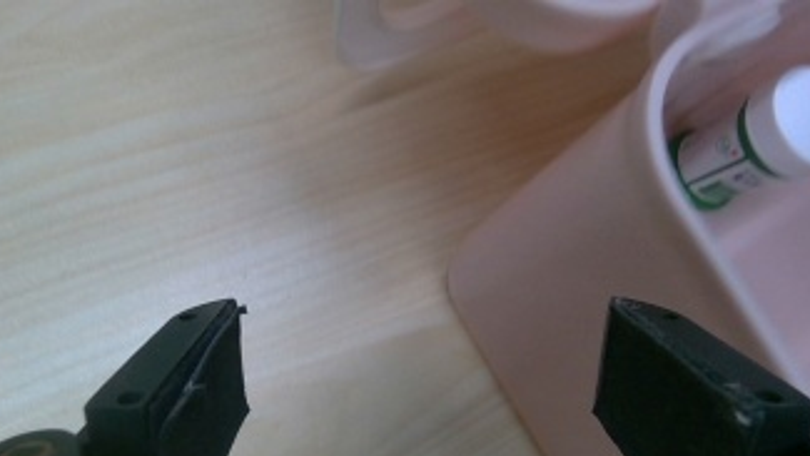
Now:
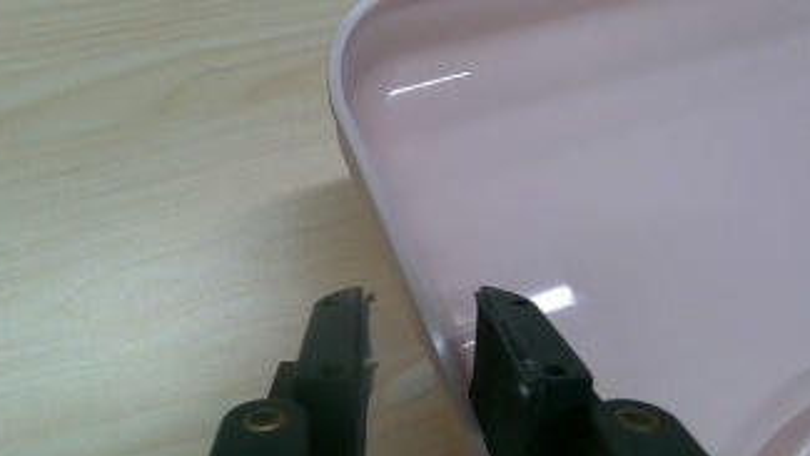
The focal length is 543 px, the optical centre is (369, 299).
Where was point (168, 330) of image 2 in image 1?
[131, 51]
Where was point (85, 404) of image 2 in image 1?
[65, 117]
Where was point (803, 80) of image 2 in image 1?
out of view
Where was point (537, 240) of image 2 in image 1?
out of view
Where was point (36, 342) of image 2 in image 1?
[9, 67]
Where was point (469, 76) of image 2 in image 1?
out of view
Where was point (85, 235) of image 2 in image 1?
out of view
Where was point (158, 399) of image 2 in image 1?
[132, 110]
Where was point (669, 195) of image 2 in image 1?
out of view
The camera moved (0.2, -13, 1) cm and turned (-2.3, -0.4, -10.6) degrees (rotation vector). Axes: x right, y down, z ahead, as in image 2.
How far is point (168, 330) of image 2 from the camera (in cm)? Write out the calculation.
Match in image 1: (131, 51)
Lens distortion: small
Corrected for the turn = (131, 51) rotated by (2.3, 0.4, 10.6) degrees = (183, -15)
Disparity in y = -15 - 330 = -345 px
Pixels from centre = -15 - 299 = -314 px
Depth = (focal length * move down - pixels from centre * move ahead) / disparity = (543 * (-13) - (-314) * 1) / (-345) = (-7059 - (-314)) / (-345) = -6745 / (-345) = 19.6 cm
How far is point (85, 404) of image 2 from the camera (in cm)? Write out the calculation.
Match in image 1: (65, 117)
Lens distortion: small
Corrected for the turn = (65, 117) rotated by (2.3, 0.4, 10.6) degrees = (106, 40)
Disparity in y = 40 - 404 = -364 px
Pixels from centre = 40 - 299 = -259 px
Depth = (focal length * move down - pixels from centre * move ahead) / disparity = (543 * (-13) - (-259) * 1) / (-364) = (-7059 - (-259)) / (-364) = -6800 / (-364) = 18.7 cm
